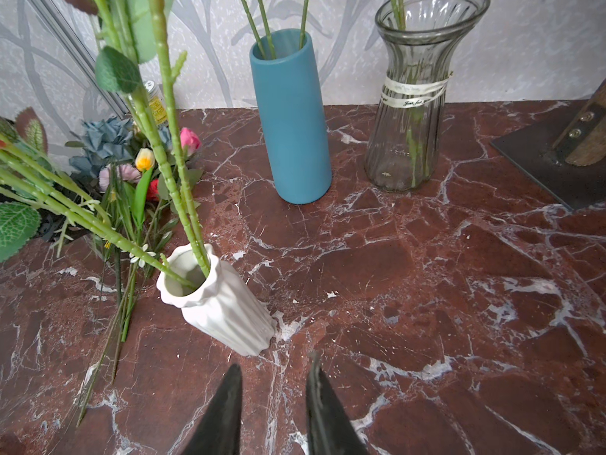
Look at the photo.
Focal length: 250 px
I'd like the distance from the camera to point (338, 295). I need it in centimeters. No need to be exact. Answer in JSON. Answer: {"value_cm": 35}
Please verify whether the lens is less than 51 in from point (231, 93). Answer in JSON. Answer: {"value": true}
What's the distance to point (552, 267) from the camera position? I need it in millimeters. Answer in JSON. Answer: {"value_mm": 343}
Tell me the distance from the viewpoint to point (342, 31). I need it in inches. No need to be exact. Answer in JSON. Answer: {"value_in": 19}
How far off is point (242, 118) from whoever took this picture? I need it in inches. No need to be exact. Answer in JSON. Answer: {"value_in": 24}
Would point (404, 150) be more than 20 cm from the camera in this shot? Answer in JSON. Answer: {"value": true}
